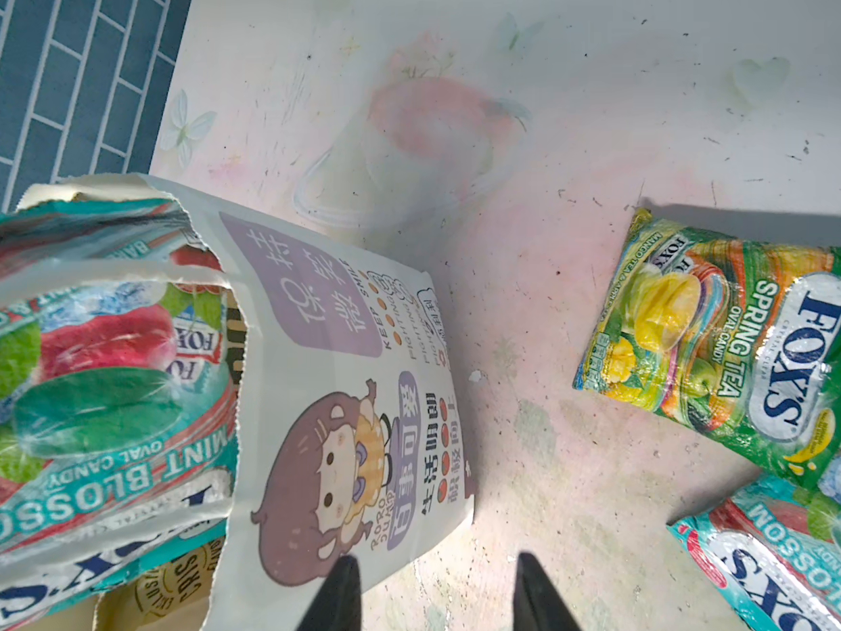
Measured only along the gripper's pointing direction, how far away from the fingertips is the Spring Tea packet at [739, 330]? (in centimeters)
roughly 18.3 centimetres
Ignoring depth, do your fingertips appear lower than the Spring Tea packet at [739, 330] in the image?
yes
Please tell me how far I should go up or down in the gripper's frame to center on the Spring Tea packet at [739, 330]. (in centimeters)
down 4.5 centimetres
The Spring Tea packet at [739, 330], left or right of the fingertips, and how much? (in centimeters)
right 19.3 centimetres
